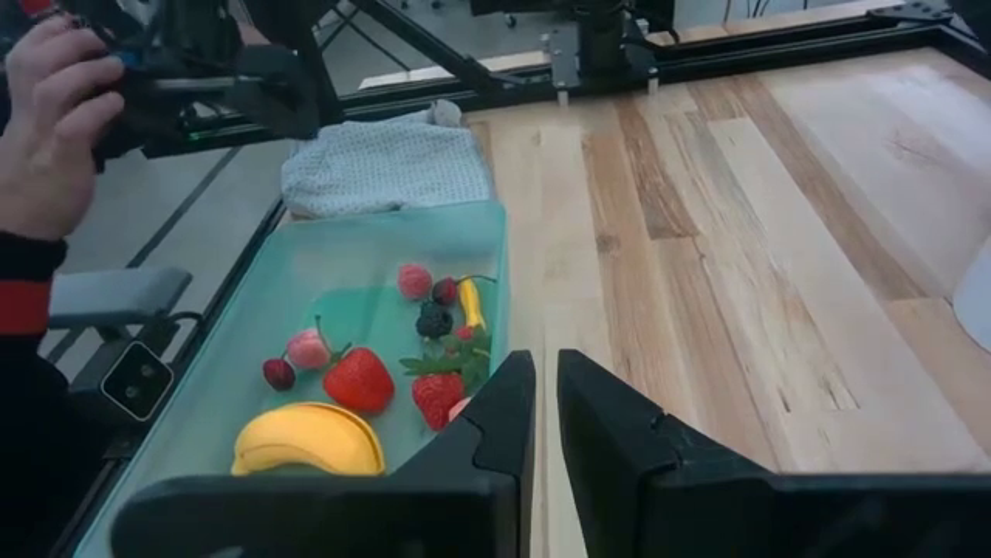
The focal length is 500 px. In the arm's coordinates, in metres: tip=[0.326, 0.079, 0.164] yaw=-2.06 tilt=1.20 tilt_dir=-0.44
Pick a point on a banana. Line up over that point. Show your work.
Banana: pixel (315, 434)
Going straight down, the gripper lands: below the picture
Error right in the picture ≈ -0.139 m
Error up in the picture ≈ 0.088 m
Picture right, in the arm's axes = (cos(yaw), sin(yaw)) = (cos(-2.06), sin(-2.06)) = (-0.470, -0.883)
Picture up, in the arm's axes = (-sin(yaw), cos(yaw)) = (0.883, -0.470)
Move = error right · picture right + error up · picture up = -0.139 · (-0.470, -0.883) + 0.088 · (0.883, -0.470) = (0.143, 0.081) m
Target = tip + move = (0.326, 0.079) + (0.143, 0.081) = (0.469, 0.160) m
Distance to move = √(0.143² + 0.081²) = 0.164 m
Lined up to begin with (within 0.02 m)? 0.164 ≥ 0.02, so no
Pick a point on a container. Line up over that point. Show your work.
Container: pixel (325, 265)
Going straight down, the gripper lands: below the picture
Error right in the picture ≈ -0.176 m
Error up in the picture ≈ 0.250 m
Picture right, in the arm's axes = (cos(yaw), sin(yaw)) = (cos(-2.06), sin(-2.06)) = (-0.470, -0.883)
Picture up, in the arm's axes = (-sin(yaw), cos(yaw)) = (0.883, -0.470)
Move = error right · picture right + error up · picture up = -0.176 · (-0.470, -0.883) + 0.250 · (0.883, -0.470) = (0.303, 0.038) m
Target = tip + move = (0.326, 0.079) + (0.303, 0.038) = (0.629, 0.117) m
Distance to move = √(0.303² + 0.038²) = 0.305 m
Lined up to begin with (within 0.02 m)? 0.305 ≥ 0.02, so no
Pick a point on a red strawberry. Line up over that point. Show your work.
Red strawberry: pixel (360, 386)
Going straight down, the gripper lands: below the picture
Error right in the picture ≈ -0.120 m
Error up in the picture ≈ 0.124 m
Picture right, in the arm's axes = (cos(yaw), sin(yaw)) = (cos(-2.06), sin(-2.06)) = (-0.470, -0.883)
Picture up, in the arm's axes = (-sin(yaw), cos(yaw)) = (0.883, -0.470)
Move = error right · picture right + error up · picture up = -0.120 · (-0.470, -0.883) + 0.124 · (0.883, -0.470) = (0.166, 0.048) m
Target = tip + move = (0.326, 0.079) + (0.166, 0.048) = (0.492, 0.127) m
Distance to move = √(0.166² + 0.048²) = 0.173 m
Lined up to begin with (within 0.02 m)? 0.173 ≥ 0.02, so no
